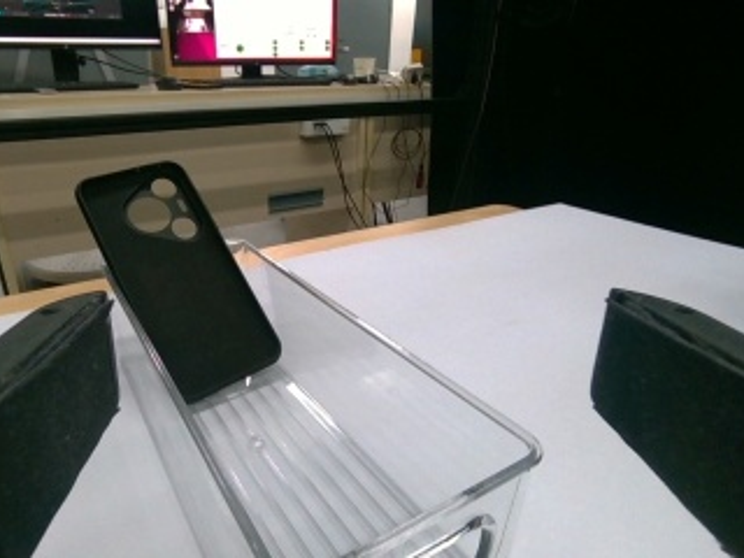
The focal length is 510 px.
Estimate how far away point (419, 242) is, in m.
0.576
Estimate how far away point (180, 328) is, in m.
0.316
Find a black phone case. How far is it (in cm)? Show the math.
Pixel: (180, 282)
Endpoints: (119, 172), (233, 380)
Span in the image = √((233 − 119)² + (380 − 172)²) = 237 px
Real span ≈ 16.3 cm
Depth = focal length × real span ÷ span in the image = 510 × 16.3 ÷ 237 = 35.1 cm
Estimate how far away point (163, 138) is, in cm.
143.6
